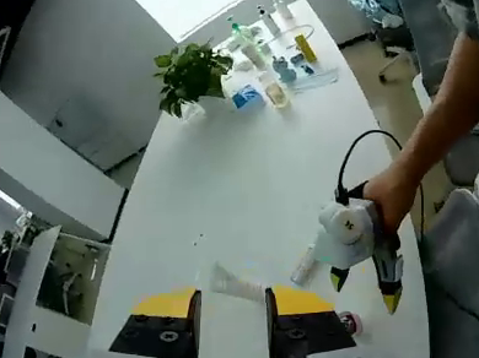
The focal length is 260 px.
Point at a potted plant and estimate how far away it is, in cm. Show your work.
Position in the image: (190, 70)
Edges: (161, 90), (231, 58)
Apparent size = √((231 - 161)² + (90 - 58)²) = 77 px
Real size ≈ 33.3 cm
Distance from the camera = focal length · real size / apparent size = 260 · 33.3 / 77 = 112.4 cm
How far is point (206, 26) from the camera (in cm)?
210.4
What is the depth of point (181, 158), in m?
1.165
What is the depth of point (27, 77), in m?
2.459
